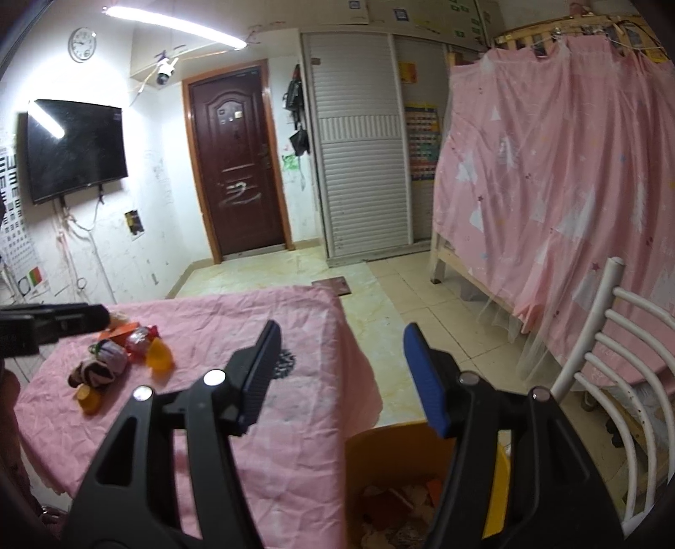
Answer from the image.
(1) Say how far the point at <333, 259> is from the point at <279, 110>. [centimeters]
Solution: 154.1 centimeters.
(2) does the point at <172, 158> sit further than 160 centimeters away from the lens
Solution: Yes.
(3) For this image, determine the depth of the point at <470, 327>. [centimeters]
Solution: 133.1 centimeters.
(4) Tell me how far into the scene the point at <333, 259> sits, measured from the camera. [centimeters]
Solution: 223.1 centimeters.
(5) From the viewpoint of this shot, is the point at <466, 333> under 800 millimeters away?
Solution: No.
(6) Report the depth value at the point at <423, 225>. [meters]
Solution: 2.303 meters.
